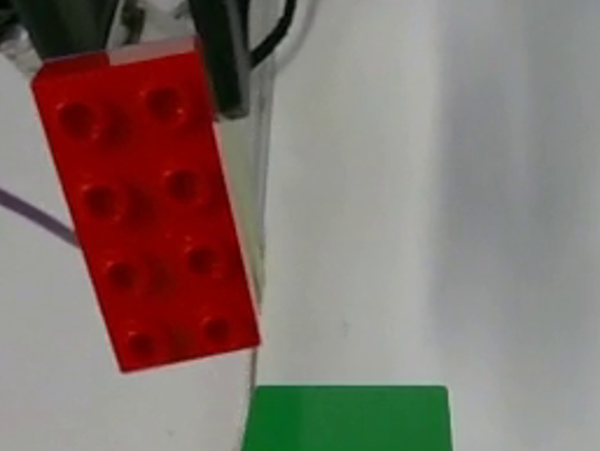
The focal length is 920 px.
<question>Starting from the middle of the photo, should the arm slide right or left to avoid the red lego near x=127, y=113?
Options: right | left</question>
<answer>right</answer>
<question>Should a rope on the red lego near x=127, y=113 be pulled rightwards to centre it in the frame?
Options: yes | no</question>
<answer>yes</answer>
